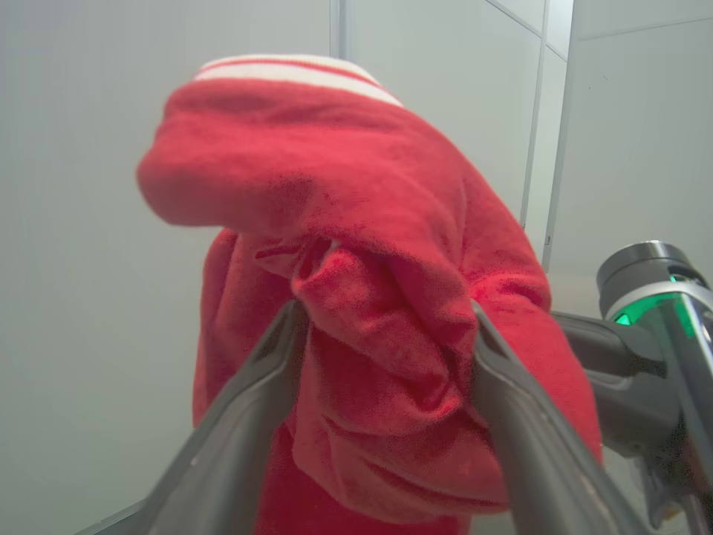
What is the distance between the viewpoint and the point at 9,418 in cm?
51.0

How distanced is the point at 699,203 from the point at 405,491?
1.262 metres

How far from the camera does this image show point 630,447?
110mm

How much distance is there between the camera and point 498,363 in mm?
74

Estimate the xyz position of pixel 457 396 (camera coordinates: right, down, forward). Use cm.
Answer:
(2.4, 3.0, 8.5)

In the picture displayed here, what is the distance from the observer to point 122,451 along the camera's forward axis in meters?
0.627

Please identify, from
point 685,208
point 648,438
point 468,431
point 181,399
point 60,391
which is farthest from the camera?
point 685,208

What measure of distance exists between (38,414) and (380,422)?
0.664 meters

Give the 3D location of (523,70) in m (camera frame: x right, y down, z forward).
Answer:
(0.532, -0.631, 1.102)

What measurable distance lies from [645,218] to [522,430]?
4.214 feet

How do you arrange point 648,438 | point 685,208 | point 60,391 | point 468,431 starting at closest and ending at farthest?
point 468,431 → point 648,438 → point 60,391 → point 685,208

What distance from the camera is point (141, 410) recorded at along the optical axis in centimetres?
63.5

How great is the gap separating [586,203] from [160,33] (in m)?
1.221

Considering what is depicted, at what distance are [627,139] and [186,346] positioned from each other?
128.4 centimetres

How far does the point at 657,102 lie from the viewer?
94.1 centimetres

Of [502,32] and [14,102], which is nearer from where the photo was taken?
[14,102]

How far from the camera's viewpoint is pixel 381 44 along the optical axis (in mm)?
749

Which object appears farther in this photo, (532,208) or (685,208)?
(532,208)

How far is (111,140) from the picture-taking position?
1.710ft

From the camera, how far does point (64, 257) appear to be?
0.516 m

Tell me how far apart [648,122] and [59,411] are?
1.493m

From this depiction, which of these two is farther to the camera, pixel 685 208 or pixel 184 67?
pixel 685 208

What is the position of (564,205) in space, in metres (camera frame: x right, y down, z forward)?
(0.721, -0.214, 1.201)
